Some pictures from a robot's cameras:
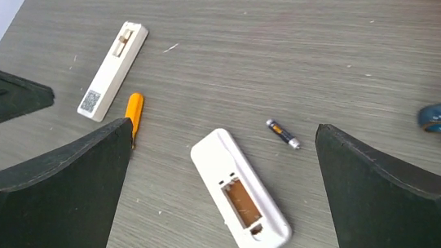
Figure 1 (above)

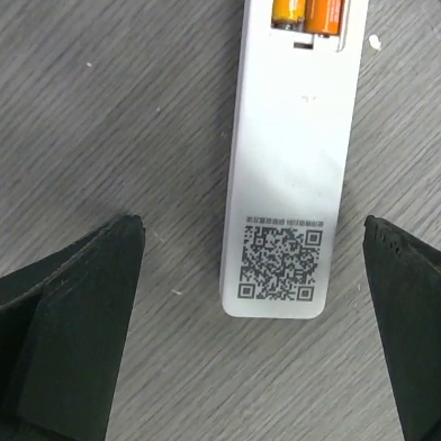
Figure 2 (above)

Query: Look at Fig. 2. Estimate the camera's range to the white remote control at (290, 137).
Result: Maybe 5 inches.
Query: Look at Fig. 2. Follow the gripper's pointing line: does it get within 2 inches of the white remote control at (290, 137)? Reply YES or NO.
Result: YES
